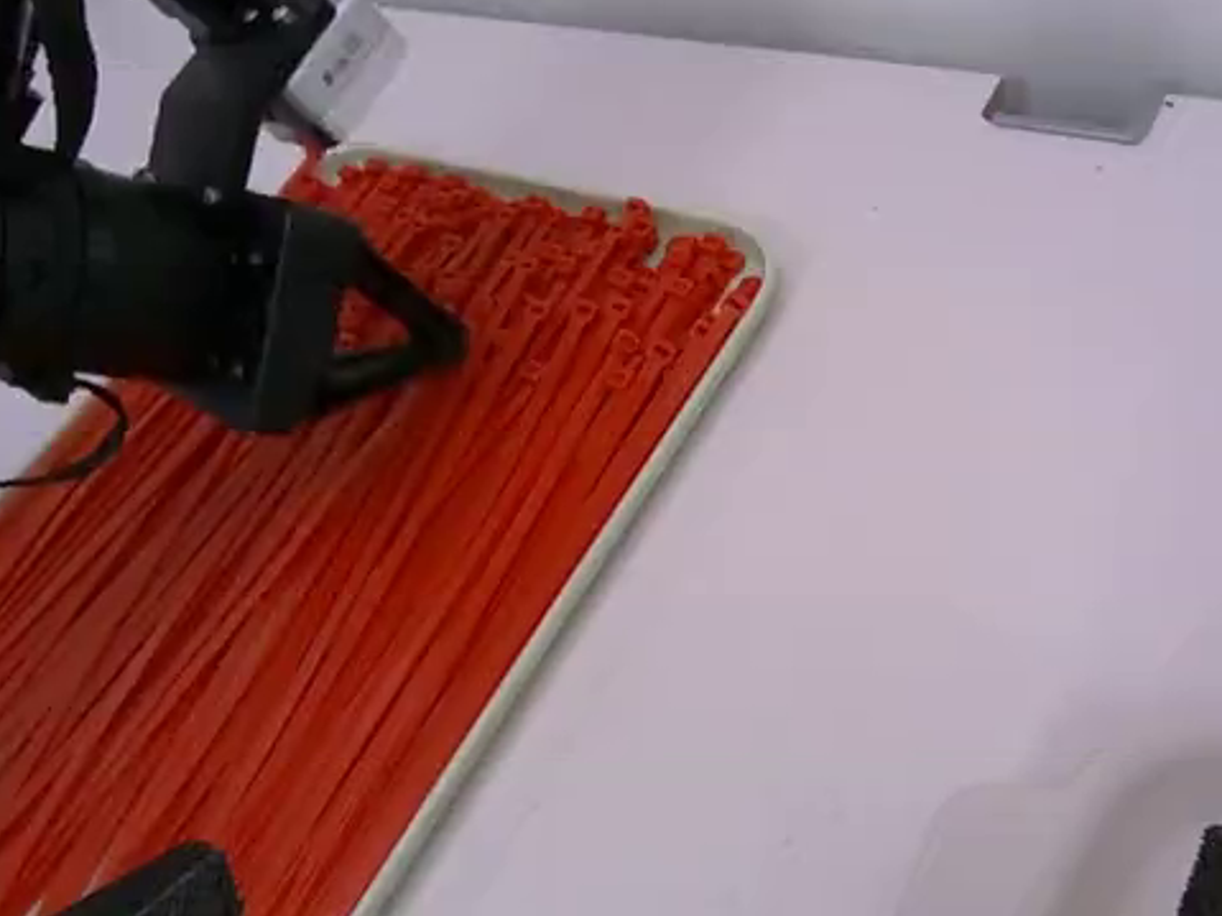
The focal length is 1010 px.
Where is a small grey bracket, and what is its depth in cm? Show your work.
Location: (1126, 123)
Endpoints: (989, 103), (1154, 118)
Apparent span = √((1154 − 989)² + (118 − 103)²) = 166 px
Actual span ≈ 6.5 cm
Depth = focal length × actual span ÷ apparent span = 1010 × 6.5 ÷ 166 = 39.5 cm
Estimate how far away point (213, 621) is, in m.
0.350
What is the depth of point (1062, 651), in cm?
28.2
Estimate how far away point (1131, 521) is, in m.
0.298
